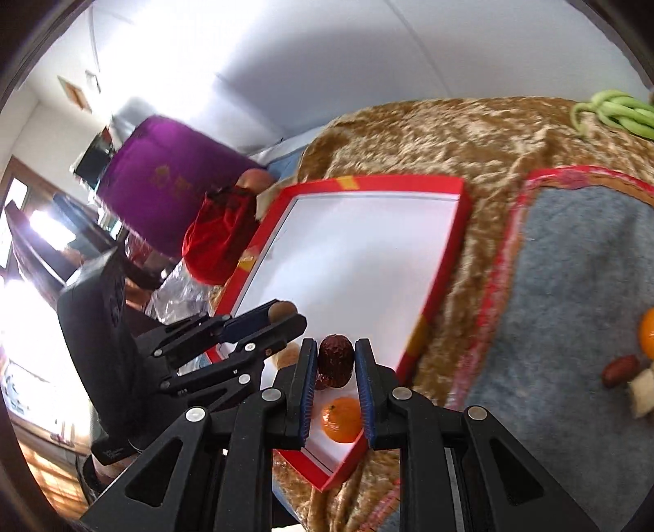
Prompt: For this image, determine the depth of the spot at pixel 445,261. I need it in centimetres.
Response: 16.0

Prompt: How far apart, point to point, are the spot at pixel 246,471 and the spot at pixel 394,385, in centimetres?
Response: 6.0

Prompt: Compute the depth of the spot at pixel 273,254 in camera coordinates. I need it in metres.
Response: 0.333

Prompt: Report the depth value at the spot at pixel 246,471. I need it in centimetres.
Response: 4.5

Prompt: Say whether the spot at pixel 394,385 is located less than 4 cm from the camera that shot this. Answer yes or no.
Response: No.

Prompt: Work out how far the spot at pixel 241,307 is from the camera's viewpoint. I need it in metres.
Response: 0.332

